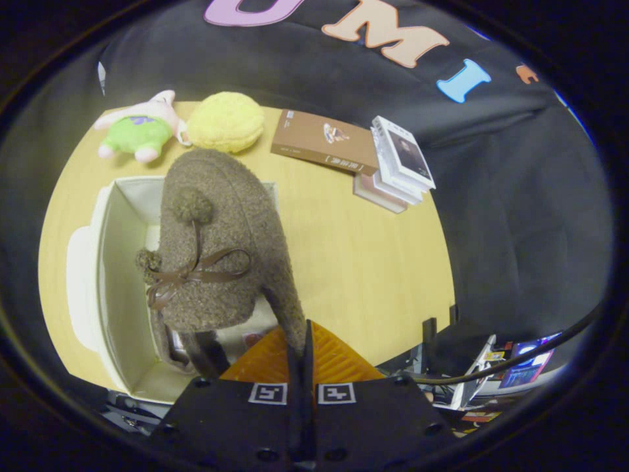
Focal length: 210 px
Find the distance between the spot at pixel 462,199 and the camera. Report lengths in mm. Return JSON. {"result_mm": 919}
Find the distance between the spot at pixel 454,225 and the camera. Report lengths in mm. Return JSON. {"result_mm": 988}
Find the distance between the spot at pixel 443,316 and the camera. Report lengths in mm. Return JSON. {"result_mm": 556}
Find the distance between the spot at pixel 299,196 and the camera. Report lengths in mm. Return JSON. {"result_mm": 455}
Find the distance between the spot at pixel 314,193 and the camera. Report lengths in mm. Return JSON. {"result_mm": 481}
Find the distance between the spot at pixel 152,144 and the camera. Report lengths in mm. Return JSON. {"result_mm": 272}
